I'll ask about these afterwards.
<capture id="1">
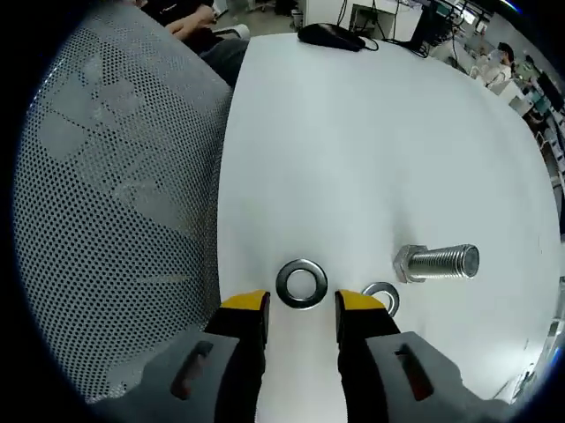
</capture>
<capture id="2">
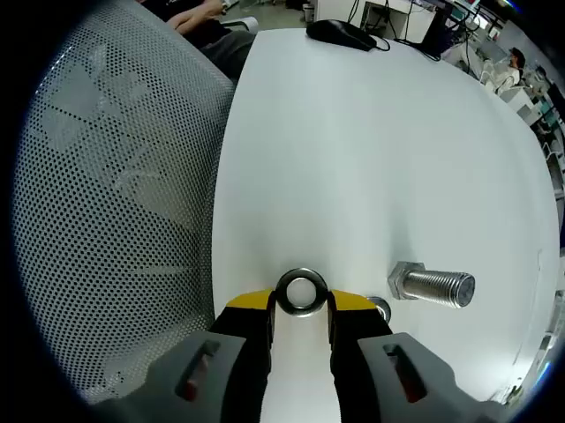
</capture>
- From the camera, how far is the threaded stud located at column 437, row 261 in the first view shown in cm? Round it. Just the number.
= 9
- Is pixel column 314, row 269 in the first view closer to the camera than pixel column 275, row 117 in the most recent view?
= yes
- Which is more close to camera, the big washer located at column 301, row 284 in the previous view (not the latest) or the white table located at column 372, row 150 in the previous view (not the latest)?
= big washer
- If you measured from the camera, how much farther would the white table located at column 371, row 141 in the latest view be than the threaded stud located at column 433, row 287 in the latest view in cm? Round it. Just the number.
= 6
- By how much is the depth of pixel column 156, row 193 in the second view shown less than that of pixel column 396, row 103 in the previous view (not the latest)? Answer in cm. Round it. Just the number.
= 6
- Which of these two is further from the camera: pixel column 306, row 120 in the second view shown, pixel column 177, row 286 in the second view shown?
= pixel column 306, row 120 in the second view shown
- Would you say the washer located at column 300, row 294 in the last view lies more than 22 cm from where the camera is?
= no
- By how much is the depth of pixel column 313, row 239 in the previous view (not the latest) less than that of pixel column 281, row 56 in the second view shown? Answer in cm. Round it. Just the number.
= 5
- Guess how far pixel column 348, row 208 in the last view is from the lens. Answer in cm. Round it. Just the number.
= 13
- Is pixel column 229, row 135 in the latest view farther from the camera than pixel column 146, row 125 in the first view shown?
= yes
